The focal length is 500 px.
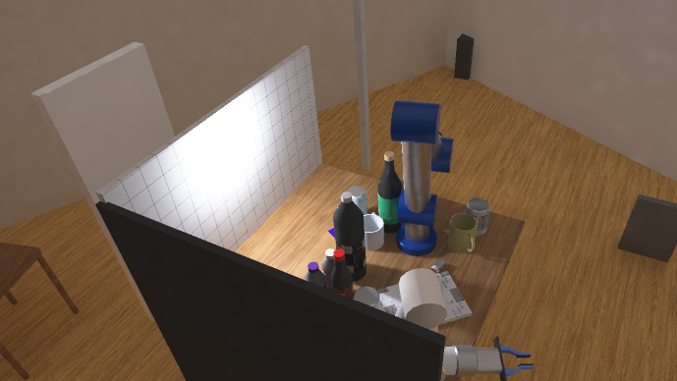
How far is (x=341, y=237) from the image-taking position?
142.7cm

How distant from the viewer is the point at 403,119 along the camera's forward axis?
1.216 meters

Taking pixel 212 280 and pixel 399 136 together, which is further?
pixel 399 136

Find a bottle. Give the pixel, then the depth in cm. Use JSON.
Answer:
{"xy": [351, 235], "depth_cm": 141.4}

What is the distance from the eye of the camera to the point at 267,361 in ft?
3.999

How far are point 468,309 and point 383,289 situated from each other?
25.3cm

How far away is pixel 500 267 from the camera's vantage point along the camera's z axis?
1536 millimetres

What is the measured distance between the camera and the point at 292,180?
187.9cm

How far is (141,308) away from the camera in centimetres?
262.8

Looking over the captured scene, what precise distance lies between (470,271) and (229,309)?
764 millimetres

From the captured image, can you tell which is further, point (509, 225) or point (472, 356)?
point (509, 225)

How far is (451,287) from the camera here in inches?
58.07

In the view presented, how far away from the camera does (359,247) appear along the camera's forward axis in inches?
57.38

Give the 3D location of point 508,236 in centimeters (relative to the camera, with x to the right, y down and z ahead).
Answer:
(56.7, 15.2, 164.0)

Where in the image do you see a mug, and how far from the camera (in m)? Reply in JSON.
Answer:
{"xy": [462, 238], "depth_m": 1.555}

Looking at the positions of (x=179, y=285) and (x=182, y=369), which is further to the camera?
(x=182, y=369)

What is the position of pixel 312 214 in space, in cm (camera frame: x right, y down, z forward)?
(-9.0, 8.7, 179.8)

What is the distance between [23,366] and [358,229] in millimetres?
1992

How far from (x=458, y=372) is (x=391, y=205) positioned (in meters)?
0.616
